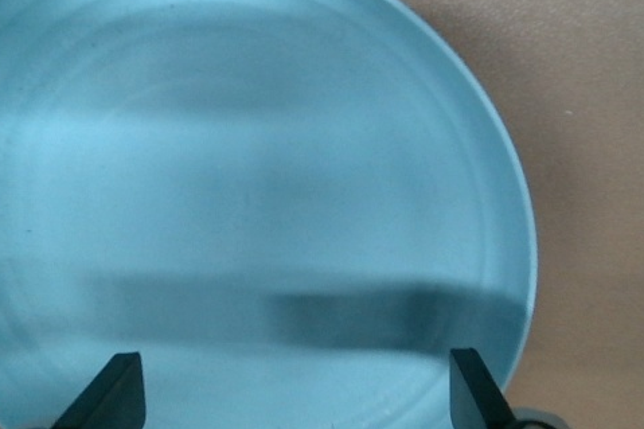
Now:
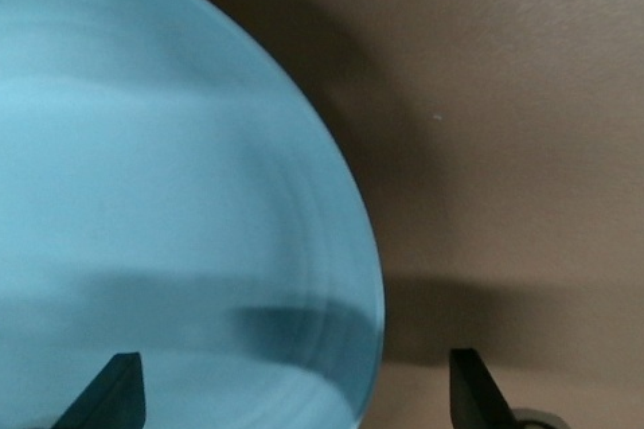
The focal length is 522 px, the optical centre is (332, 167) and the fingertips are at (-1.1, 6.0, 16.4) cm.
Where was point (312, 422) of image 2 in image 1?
[434, 408]
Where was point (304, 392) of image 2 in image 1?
[428, 375]
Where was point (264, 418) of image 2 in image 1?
[386, 403]
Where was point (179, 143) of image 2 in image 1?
[326, 150]
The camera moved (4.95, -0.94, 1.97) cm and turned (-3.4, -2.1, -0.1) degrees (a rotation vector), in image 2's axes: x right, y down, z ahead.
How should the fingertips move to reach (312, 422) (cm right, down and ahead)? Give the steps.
Same point in image 1: (434, 408)
Lens distortion: small
Corrected for the turn = (434, 408) rotated by (3.4, 2.1, 0.1) degrees = (451, 373)
Parallax in x = 451 − 312 = 139 px
Pixels from centre = 451 − 332 = 119 px
Depth = (focal length × move right − pixels from centre × move ahead) ÷ parallax = (522 × 4.95 − 119 × 1.97) ÷ 139 = (2583.9 − 234.43) ÷ 139 = 2349.47 ÷ 139 = 16.9 cm
Right of the camera = (x − centre x) × depth ÷ focal length = (312 − 332) × 16.9 ÷ 522 = -0.6 cm
Down from the camera = (y − centre y) × depth ÷ focal length = (422 − 167) × 16.9 ÷ 522 = 8.3 cm
From the fingertips = (right, down, depth) − fingertips = (-0.6, 8.3, 16.9) − (-1.1, 6.0, 16.4) = (0.5, 2.3, 0.5) cm
Between the fingers? no
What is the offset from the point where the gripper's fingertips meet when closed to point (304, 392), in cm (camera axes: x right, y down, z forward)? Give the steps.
Same point in image 1: (428, 375)
Lens distortion: small
Corrected for the turn = (428, 375) rotated by (3.4, 2.1, 0.1) degrees = (445, 341)
Parallax in x = 445 − 304 = 141 px
Pixels from centre = 445 − 332 = 113 px
Depth = (focal length × move right − pixels from centre × move ahead) ÷ parallax = (522 × 4.95 − 113 × 1.97) ÷ 141 = (2583.9 − 222.61) ÷ 141 = 2361.29 ÷ 141 = 16.7 cm
Right of the camera = (x − centre x) × depth ÷ focal length = (304 − 332) × 16.7 ÷ 522 = -0.9 cm
Down from the camera = (y − centre y) × depth ÷ focal length = (392 − 167) × 16.7 ÷ 522 = 7.2 cm
From the fingertips = (right, down, depth) − fingertips = (-0.9, 7.2, 16.7) − (-1.1, 6.0, 16.4) = (0.2, 1.2, 0.3) cm
Between the fingers? maybe
